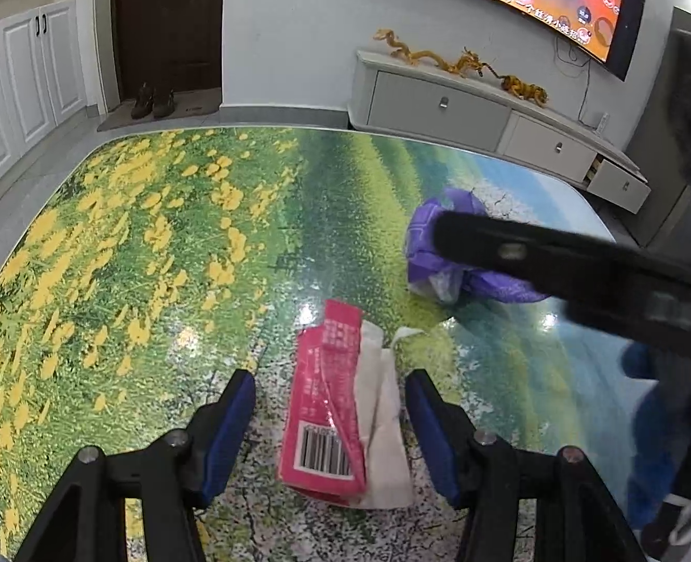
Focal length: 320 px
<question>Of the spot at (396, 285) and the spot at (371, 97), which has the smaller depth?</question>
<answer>The spot at (396, 285).</answer>
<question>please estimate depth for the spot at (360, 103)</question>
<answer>105.7 cm.</answer>
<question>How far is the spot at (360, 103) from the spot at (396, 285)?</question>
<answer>110.8 cm.</answer>
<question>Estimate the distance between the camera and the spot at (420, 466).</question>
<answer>11.0 cm.</answer>
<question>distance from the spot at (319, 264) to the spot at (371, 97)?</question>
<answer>108.9 cm.</answer>
